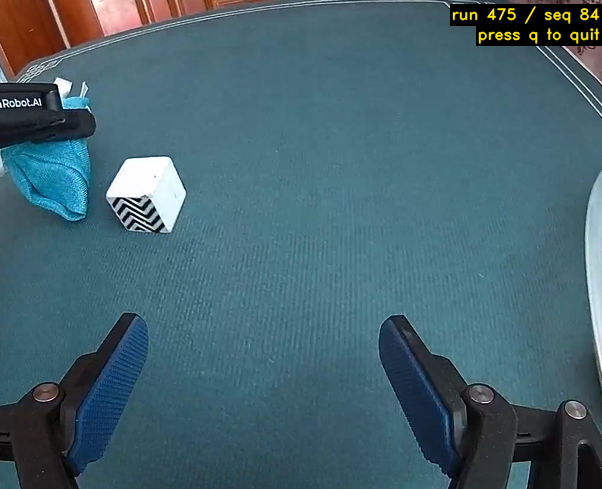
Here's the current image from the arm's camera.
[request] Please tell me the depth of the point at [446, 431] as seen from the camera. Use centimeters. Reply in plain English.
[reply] Its depth is about 6.8 cm.
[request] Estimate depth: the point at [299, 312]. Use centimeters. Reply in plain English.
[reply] It's about 15.7 cm away.
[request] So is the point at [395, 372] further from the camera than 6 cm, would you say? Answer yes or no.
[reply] yes
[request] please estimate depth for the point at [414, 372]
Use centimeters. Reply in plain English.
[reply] 8.9 cm from the camera.
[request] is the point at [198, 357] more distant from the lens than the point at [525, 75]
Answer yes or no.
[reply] no
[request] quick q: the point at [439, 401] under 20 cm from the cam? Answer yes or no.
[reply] yes
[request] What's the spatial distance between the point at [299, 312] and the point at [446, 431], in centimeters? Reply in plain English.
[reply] Around 9.5 cm.
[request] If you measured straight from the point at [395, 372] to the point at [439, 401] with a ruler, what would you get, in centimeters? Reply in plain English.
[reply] Roughly 2.8 cm in a straight line.
